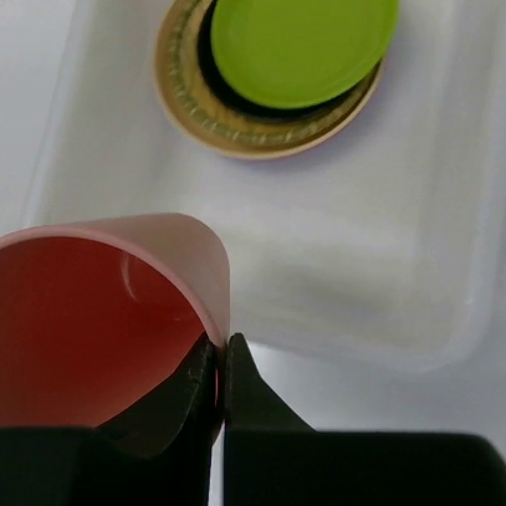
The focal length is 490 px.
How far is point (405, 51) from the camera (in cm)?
42.1
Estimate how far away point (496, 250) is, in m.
0.273
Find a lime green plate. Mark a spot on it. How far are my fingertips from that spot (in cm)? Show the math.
Where the fingertips would meet: at (223, 343), depth: about 14.9 cm
Lime green plate: at (294, 47), depth: about 39.7 cm
Ahead = object depth - fingertip depth = 39.7 - 14.9 = 24.8 cm
Right of the fingertips: about 4.8 cm
Down from the fingertips: about -21.0 cm
Distance = sqrt(ahead^2 + right^2 + down^2) = sqrt(24.8^2 + 4.8^2 + (-21.0)^2) = 32.8 cm
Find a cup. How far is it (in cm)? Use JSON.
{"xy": [61, 322], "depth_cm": 19.1}
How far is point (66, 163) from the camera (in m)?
0.349
